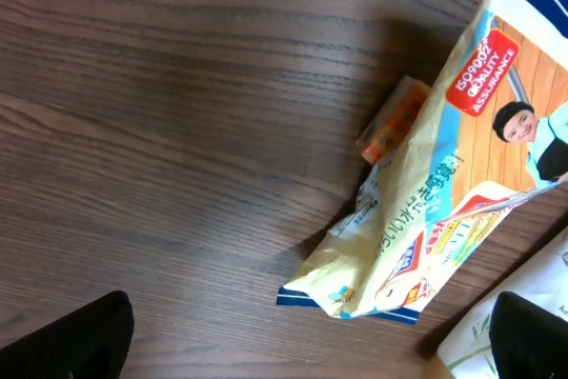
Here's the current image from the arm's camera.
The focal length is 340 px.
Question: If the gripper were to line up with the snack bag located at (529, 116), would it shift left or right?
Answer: The snack bag located at (529, 116)? right.

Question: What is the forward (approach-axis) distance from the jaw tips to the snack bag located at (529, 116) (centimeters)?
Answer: Estimated 7.0 centimeters.

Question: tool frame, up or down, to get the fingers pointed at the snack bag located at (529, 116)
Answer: It's up in the gripper's frame.

